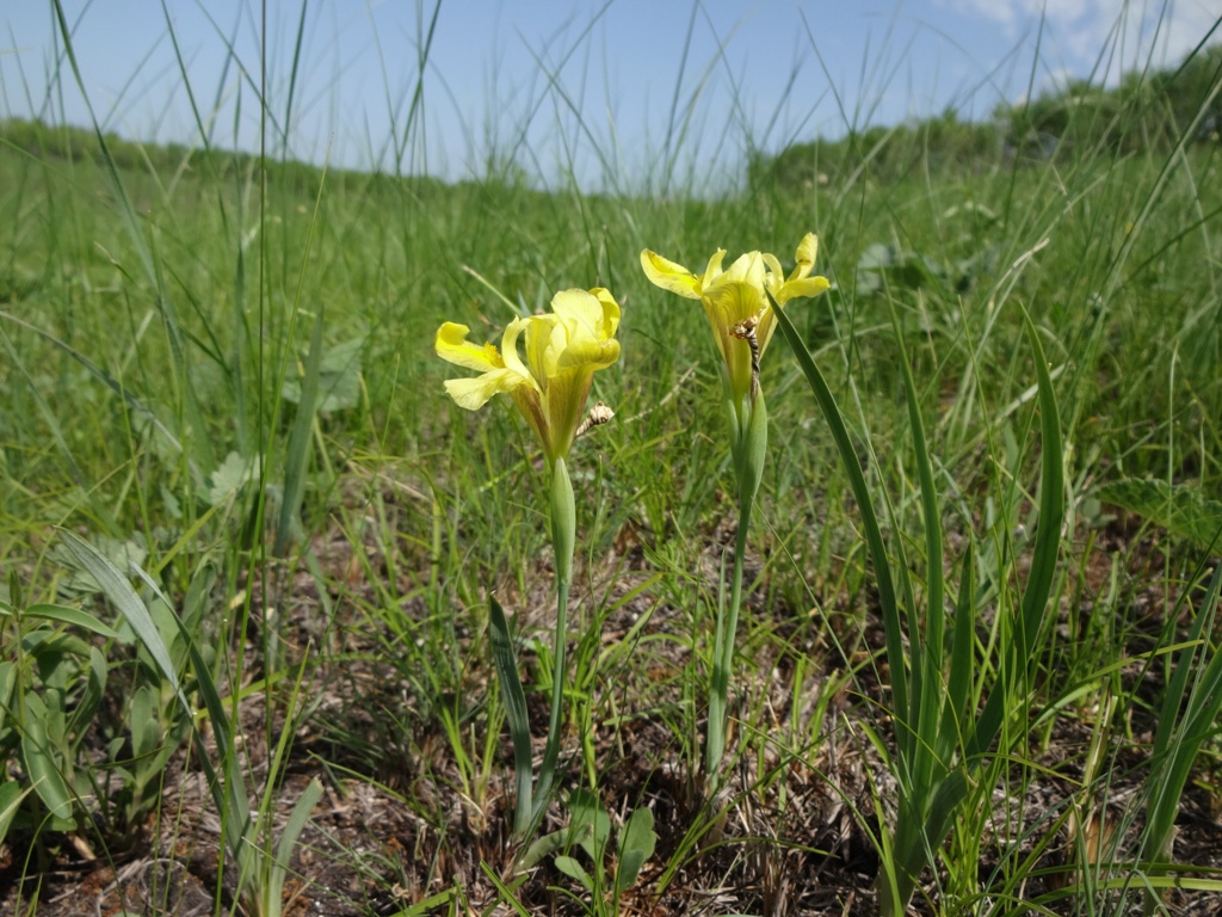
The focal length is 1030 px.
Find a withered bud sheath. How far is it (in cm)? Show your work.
Location: (754, 345)
Endpoints: (746, 319), (758, 394)
Size in the image = √((758 − 746)² + (394 − 319)²) = 76 px
Actual size ≈ 1.9 cm
Depth = focal length × actual size ÷ size in the image = 1030 × 1.9 ÷ 76 = 25.8 cm
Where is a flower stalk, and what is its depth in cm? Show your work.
Location: (747, 410)
Endpoints: (714, 780), (751, 252)
Size in the image = √((751 − 714)² + (780 − 252)²) = 529 px
Actual size ≈ 14.1 cm
Depth = focal length × actual size ÷ size in the image = 1030 × 14.1 ÷ 529 = 27.5 cm
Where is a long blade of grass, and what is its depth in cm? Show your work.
Location: (1040, 559)
Endpoints: (981, 754), (1029, 317)
Size in the image = √((1029 − 981)² + (754 − 317)²) = 440 px
Actual size ≈ 10.5 cm
Depth = focal length × actual size ÷ size in the image = 1030 × 10.5 ÷ 440 = 24.6 cm
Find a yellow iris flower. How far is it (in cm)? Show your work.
Location: (741, 301)
Endpoints: (646, 274), (819, 294)
Size in the image = √((819 − 646)² + (294 − 274)²) = 174 px
Actual size ≈ 4.6 cm
Depth = focal length × actual size ÷ size in the image = 1030 × 4.6 ÷ 174 = 27.2 cm
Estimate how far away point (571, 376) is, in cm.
26.1
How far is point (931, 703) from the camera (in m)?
0.26
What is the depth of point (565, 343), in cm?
25.4
